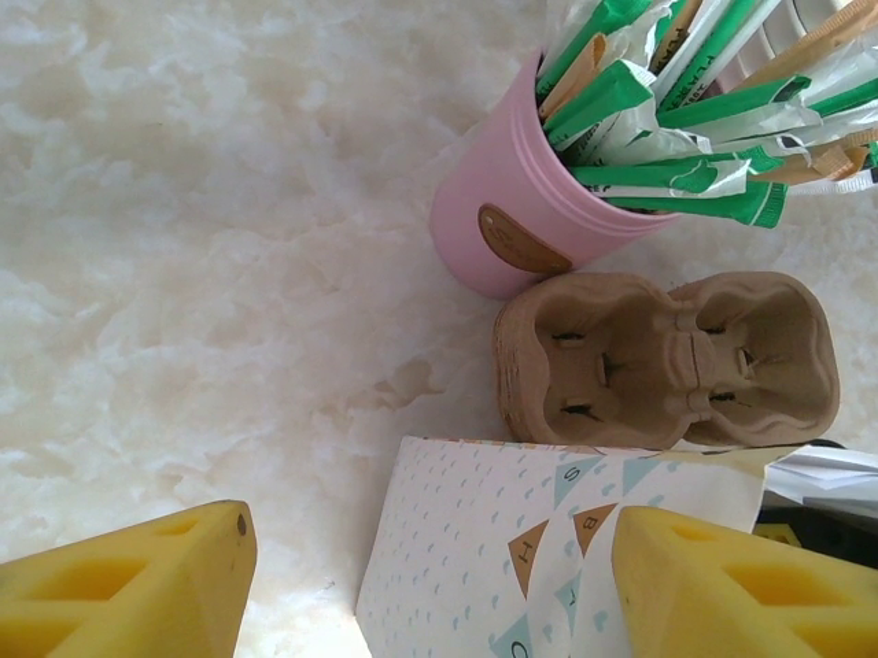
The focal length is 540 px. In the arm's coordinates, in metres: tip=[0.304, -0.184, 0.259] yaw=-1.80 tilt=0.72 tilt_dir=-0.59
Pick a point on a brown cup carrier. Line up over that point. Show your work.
Brown cup carrier: pixel (613, 362)
Where the gripper would land: (313, 471)
Error right in the image ≈ 0.176 m
Error up in the image ≈ 0.067 m
Image right, in the arm's axes = (cos(yaw), sin(yaw)) = (cos(-1.80), sin(-1.80)) = (-0.227, -0.974)
Image up, in the arm's axes = (-sin(yaw), cos(yaw)) = (0.974, -0.227)
Move = error right × image right + error up × image up = 0.176 × (-0.227, -0.974) + 0.067 × (0.974, -0.227) = (0.025, -0.187) m
New position = tip + move = (0.304, -0.184) + (0.025, -0.187) = (0.329, -0.371) m
Distance to move = √(0.025² + (-0.187)²) = 0.189 m
Lined up before the move (within 0.02 m)? 0.189 ≥ 0.02, so no
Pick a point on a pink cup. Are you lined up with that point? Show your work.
Pink cup: pixel (513, 220)
Where the gripper would land: (313, 471)
Error right in the image ≈ 0.083 m
Error up in the image ≈ 0.126 m
Image right, in the arm's axes = (cos(yaw), sin(yaw)) = (cos(-1.80), sin(-1.80)) = (-0.227, -0.974)
Image up, in the arm's axes = (-sin(yaw), cos(yaw)) = (0.974, -0.227)
Move = error right × image right + error up × image up = 0.083 × (-0.227, -0.974) + 0.126 × (0.974, -0.227) = (0.104, -0.109) m
New position = tip + move = (0.304, -0.184) + (0.104, -0.109) = (0.408, -0.293) m
Distance to move = √(0.104² + (-0.109)²) = 0.151 m
Lined up (within 0.02 m)? 0.151 ≥ 0.02, so no
